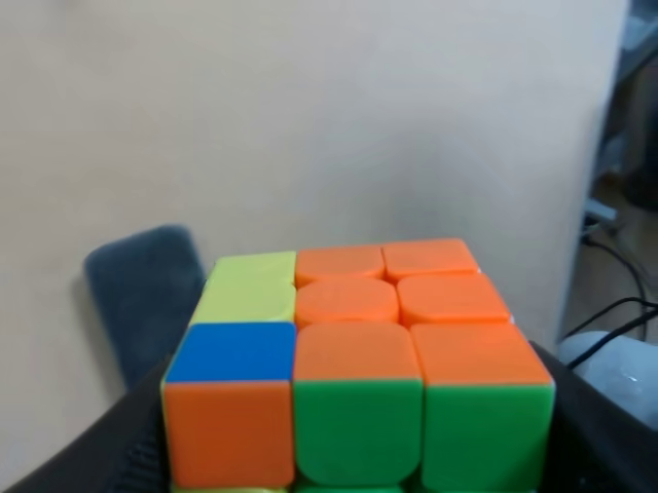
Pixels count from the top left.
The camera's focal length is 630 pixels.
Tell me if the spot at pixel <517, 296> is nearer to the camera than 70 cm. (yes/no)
Yes.
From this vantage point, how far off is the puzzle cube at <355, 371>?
Approx. 8.7 cm.
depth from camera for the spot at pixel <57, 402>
Approx. 31.6 cm.
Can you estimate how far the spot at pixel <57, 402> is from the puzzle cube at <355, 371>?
Approx. 27.6 cm.
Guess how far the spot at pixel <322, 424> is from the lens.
Approx. 8.7 cm.
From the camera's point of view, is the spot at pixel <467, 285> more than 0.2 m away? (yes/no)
No.
